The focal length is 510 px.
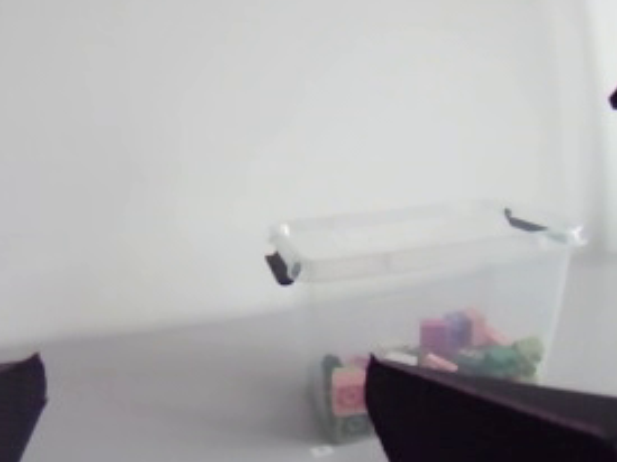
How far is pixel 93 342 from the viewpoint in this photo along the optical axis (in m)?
0.70

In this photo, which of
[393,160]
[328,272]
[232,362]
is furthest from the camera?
[393,160]

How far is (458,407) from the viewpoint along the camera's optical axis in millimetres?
74

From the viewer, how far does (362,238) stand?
1.837 feet

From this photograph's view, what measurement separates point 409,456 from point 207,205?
68.9 centimetres

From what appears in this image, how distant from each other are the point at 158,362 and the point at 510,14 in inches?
34.48

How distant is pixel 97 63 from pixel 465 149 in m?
0.63

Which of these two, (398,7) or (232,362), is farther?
(398,7)

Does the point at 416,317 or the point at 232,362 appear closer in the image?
the point at 416,317

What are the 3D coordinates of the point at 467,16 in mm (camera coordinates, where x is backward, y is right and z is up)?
(-845, 306, 385)

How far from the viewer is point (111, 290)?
72.3 cm

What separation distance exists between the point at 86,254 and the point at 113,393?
0.811 feet

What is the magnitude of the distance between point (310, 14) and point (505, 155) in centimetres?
44.4

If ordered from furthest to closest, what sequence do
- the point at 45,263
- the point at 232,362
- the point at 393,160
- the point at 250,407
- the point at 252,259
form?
the point at 393,160, the point at 252,259, the point at 45,263, the point at 232,362, the point at 250,407

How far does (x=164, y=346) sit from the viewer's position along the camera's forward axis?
68.3 centimetres

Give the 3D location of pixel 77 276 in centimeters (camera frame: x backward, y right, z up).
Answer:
(-70.3, -34.4, -6.9)

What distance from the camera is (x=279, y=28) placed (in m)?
0.74

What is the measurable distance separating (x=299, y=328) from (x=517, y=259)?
38.9 centimetres

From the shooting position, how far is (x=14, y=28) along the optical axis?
61.6cm

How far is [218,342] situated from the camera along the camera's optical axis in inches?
27.23

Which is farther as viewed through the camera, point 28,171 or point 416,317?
point 28,171

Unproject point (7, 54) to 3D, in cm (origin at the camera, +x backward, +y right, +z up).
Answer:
(-62.0, -42.9, 26.7)

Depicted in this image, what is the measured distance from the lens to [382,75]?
31.78 inches
